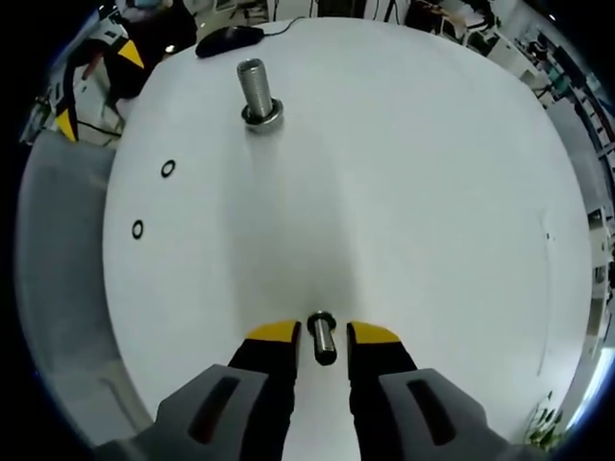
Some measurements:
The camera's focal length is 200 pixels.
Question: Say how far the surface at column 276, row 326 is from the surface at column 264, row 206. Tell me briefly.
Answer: It's about 0.086 meters.

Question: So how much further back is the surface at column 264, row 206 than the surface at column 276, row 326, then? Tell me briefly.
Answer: I'd say 0.052 meters.

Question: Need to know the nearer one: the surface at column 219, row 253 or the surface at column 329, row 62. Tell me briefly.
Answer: Pretty sure it's the surface at column 219, row 253.

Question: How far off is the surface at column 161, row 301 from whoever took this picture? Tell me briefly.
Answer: Roughly 0.131 meters.

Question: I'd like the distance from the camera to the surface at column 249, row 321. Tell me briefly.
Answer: 0.132 meters.

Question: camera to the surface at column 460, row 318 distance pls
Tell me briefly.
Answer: Somewhere near 0.134 meters.

